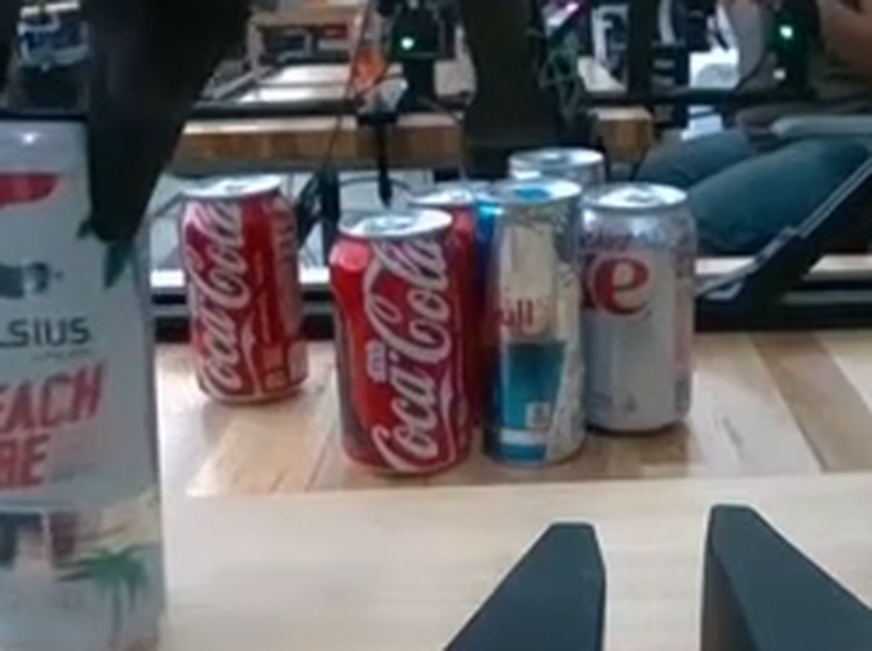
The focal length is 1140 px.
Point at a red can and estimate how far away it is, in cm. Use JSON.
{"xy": [239, 232], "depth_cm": 62.3}
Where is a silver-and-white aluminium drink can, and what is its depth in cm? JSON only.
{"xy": [54, 411], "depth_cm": 32.8}
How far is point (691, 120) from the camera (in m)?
2.050
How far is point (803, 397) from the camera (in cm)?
64.9
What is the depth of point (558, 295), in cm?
55.2
